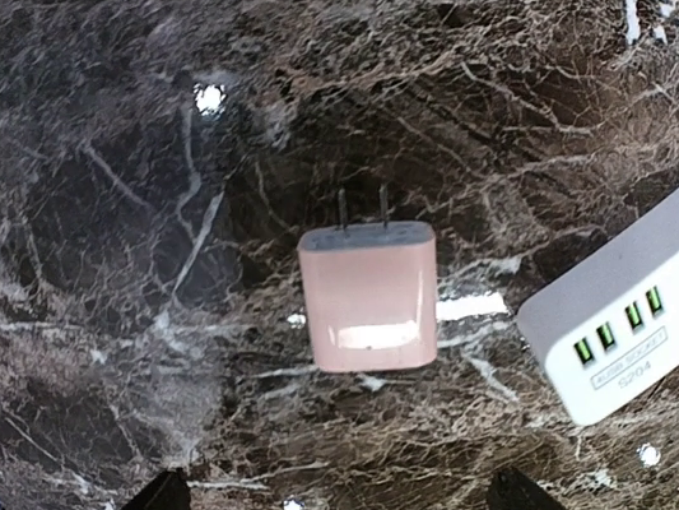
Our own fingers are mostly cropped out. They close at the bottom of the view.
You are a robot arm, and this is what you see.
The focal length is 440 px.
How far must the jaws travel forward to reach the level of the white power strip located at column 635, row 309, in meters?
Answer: 0.044
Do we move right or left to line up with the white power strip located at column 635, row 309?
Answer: right
